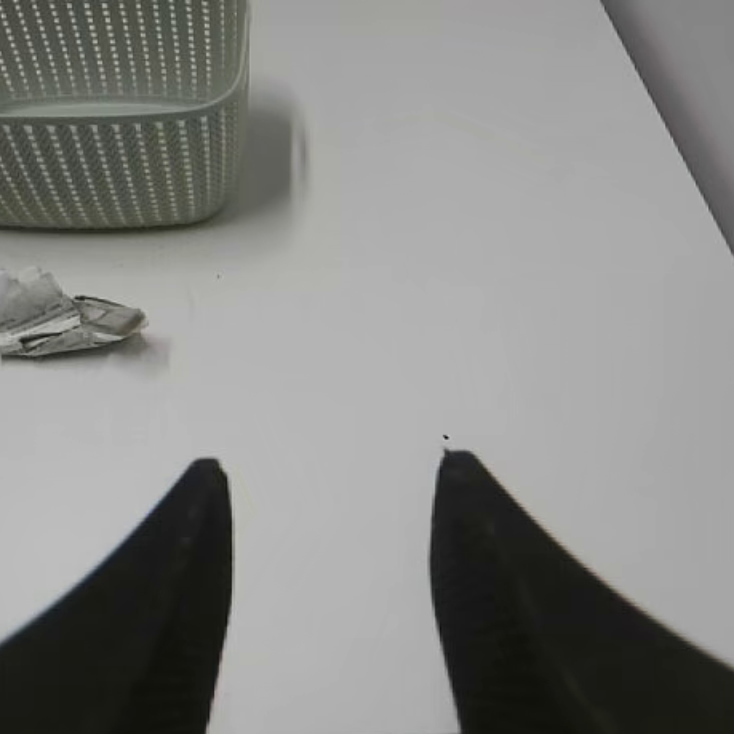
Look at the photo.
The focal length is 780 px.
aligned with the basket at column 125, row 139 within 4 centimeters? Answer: no
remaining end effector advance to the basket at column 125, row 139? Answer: around 31.6 centimeters
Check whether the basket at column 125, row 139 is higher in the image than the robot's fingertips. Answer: yes
